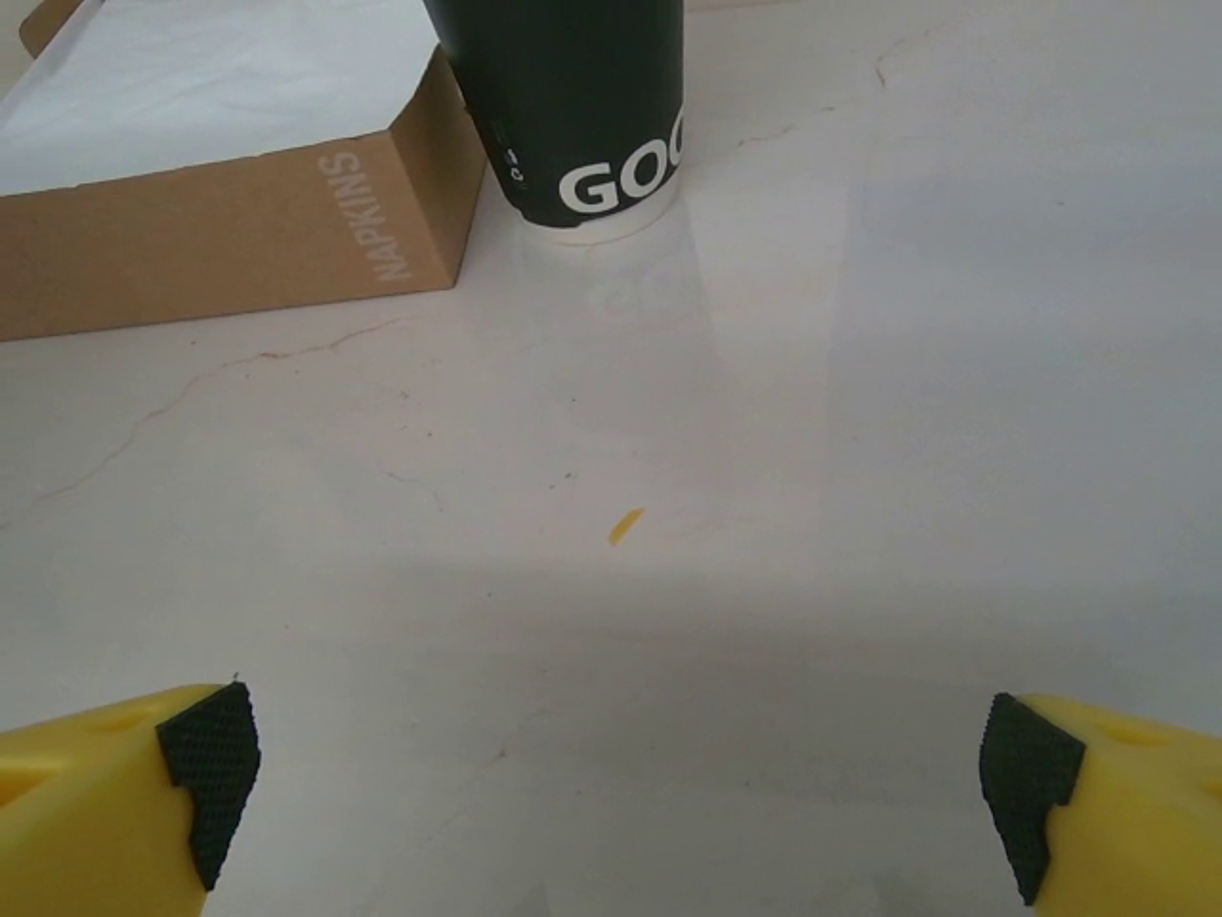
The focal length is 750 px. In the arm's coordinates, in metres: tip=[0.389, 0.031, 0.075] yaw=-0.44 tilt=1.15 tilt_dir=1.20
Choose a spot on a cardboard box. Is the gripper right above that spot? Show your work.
Cardboard box: pixel (354, 218)
Going straight down, the gripper lands at: (666, 839)
Error right in the picture ≈ -0.088 m
Error up in the picture ≈ 0.174 m
Picture right, in the arm's axes = (cos(yaw), sin(yaw)) = (cos(-0.44), sin(-0.44)) = (0.905, -0.426)
Picture up, in the arm's axes = (-sin(yaw), cos(yaw)) = (0.426, 0.905)
Move = error right · picture right + error up · picture up = -0.088 · (0.905, -0.426) + 0.174 · (0.426, 0.905) = (-0.006, 0.195) m
Goal = tip + move = (0.389, 0.031) + (-0.006, 0.195) = (0.383, 0.226) m
Length of the move = √((-0.006)² + 0.195²) = 0.195 m
Lined up (within 0.02 m)? 0.195 ≥ 0.02, so no
